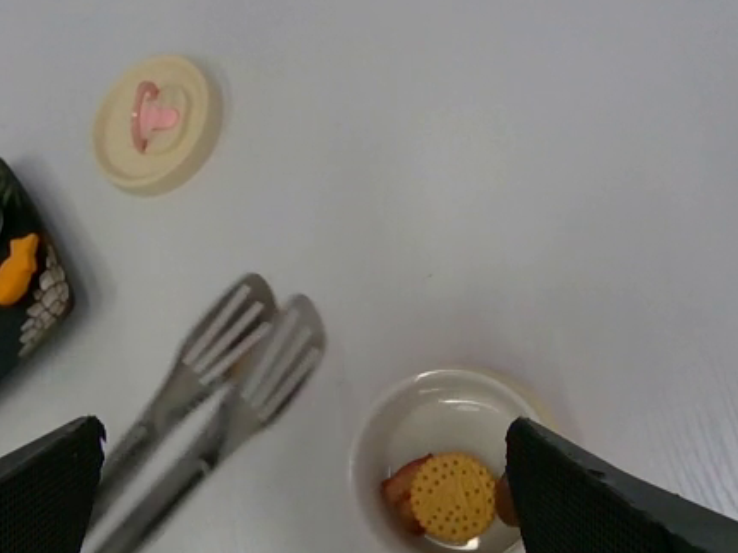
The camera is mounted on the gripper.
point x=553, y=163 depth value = 43.4 cm
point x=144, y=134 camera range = 53.0 cm
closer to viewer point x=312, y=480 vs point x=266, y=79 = Point x=312, y=480
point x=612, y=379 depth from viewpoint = 38.5 cm
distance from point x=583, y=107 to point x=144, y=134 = 32.4 cm
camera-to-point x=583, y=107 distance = 44.0 cm
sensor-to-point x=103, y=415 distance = 48.5 cm
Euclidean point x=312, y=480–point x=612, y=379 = 19.1 cm
